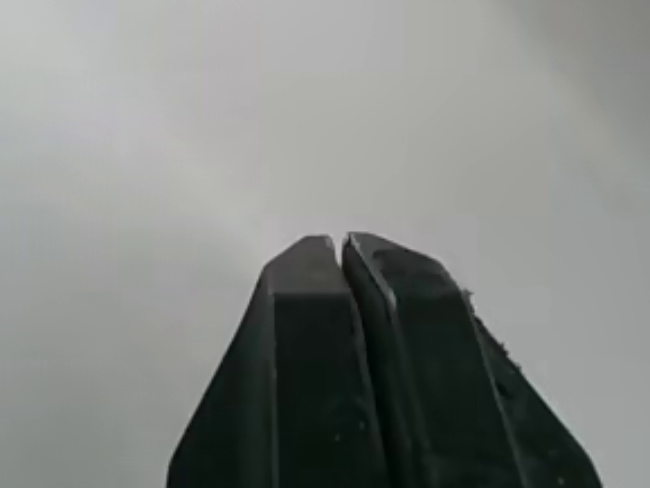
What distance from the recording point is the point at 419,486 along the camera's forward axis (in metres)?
0.062

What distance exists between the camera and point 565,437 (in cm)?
6.9

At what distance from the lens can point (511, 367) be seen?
2.87 inches

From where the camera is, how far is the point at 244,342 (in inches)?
2.97

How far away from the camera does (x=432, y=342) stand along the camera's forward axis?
0.234 ft

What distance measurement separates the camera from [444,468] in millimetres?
62
